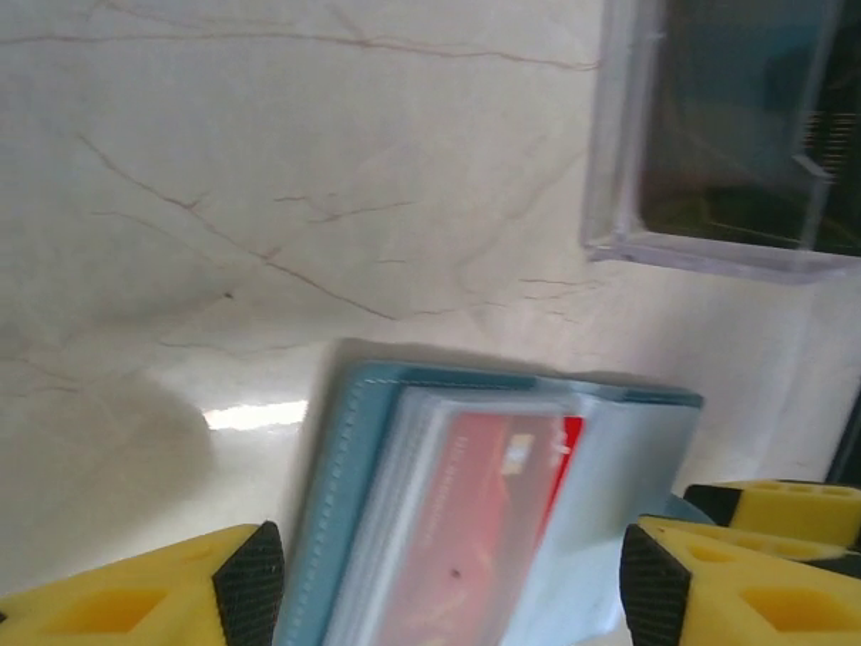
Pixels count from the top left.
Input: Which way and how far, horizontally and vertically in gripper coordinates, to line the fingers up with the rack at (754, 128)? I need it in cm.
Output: To center the rack at (754, 128) on the tool axis, the gripper moves 7 centimetres right and 6 centimetres up.
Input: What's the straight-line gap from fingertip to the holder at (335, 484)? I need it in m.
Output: Something like 0.03 metres.
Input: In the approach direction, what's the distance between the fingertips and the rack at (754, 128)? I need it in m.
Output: About 0.06 metres along the axis.
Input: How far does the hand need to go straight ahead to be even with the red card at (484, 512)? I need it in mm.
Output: The red card at (484, 512): 36 millimetres.
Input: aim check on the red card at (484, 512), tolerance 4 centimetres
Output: Yes.
